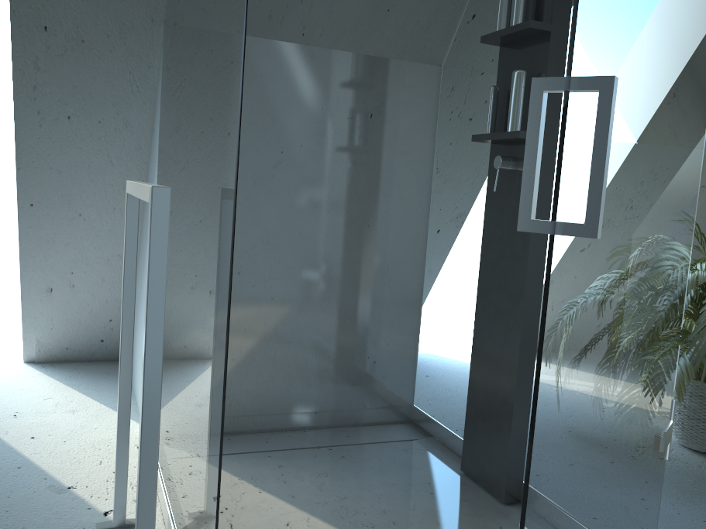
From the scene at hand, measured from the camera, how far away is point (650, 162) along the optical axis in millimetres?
992

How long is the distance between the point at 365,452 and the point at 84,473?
89 cm

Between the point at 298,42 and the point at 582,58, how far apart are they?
1833mm

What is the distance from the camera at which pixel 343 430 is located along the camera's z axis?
257 cm

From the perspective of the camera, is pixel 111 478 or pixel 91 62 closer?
pixel 111 478

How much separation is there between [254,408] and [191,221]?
1112mm

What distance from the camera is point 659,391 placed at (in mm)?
1325

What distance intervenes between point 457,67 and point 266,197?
2.72 ft

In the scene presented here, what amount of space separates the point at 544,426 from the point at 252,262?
179 cm

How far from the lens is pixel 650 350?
1.19 meters

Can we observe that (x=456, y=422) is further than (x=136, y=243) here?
Yes

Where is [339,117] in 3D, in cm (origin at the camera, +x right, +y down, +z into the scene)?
(-5, -52, 244)

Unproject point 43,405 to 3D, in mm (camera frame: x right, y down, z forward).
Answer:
(-1151, 524, 2571)

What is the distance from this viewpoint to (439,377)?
2515 mm

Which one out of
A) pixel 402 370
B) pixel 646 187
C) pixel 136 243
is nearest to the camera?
pixel 646 187

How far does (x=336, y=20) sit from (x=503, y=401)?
1366 mm

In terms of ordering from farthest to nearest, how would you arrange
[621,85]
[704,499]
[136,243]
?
[704,499] > [136,243] > [621,85]

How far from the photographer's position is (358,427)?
261 centimetres

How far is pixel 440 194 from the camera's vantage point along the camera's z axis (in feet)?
8.34

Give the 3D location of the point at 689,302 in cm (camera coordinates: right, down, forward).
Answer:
(119, 13, 241)

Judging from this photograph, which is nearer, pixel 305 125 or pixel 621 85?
pixel 621 85

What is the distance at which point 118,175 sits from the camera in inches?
100

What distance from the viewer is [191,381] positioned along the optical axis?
1.47m
